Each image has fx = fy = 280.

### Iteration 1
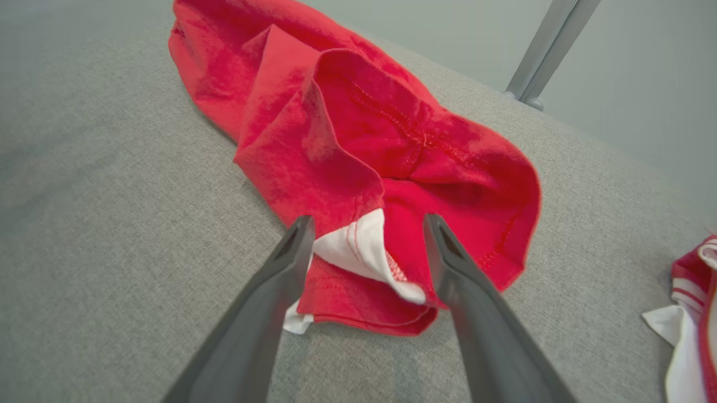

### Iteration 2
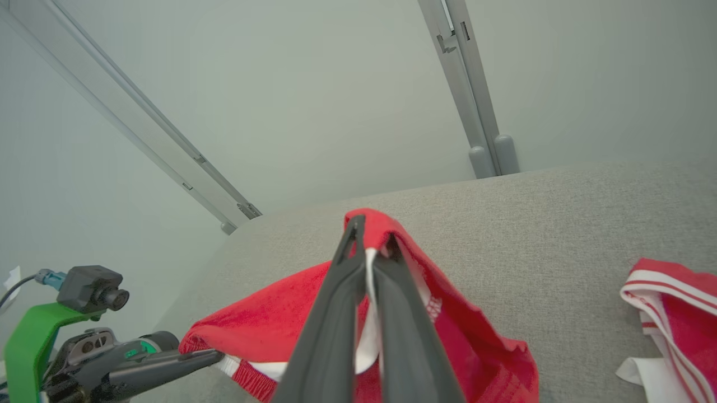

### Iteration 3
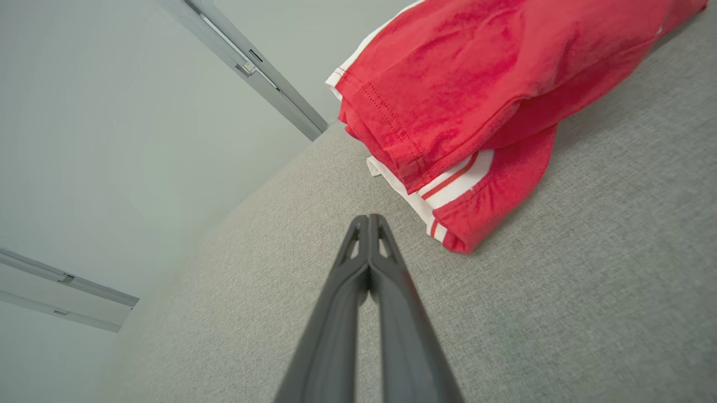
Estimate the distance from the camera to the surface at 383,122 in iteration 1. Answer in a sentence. The surface at 383,122 in iteration 1 is at a depth of 139 mm.
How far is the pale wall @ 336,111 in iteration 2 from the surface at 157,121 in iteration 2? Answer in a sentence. The distance of the pale wall @ 336,111 in iteration 2 from the surface at 157,121 in iteration 2 is about 676 mm.
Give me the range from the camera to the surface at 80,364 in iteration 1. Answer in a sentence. Looking through the camera, the surface at 80,364 in iteration 1 is about 121 mm away.
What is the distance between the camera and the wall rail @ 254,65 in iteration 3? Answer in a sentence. The range from the camera to the wall rail @ 254,65 in iteration 3 is 625 mm.
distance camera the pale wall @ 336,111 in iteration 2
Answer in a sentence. Judging by eye, the pale wall @ 336,111 in iteration 2 is 702 mm from the camera.
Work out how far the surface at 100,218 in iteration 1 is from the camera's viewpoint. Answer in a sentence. The camera sees the surface at 100,218 in iteration 1 at a depth of 164 mm.
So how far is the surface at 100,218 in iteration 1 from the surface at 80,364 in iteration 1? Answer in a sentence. The distance of the surface at 100,218 in iteration 1 from the surface at 80,364 in iteration 1 is about 83 mm.
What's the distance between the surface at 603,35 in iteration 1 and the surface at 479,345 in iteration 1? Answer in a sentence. The surface at 479,345 in iteration 1 lies at a distance from the surface at 603,35 in iteration 1 of about 621 mm.
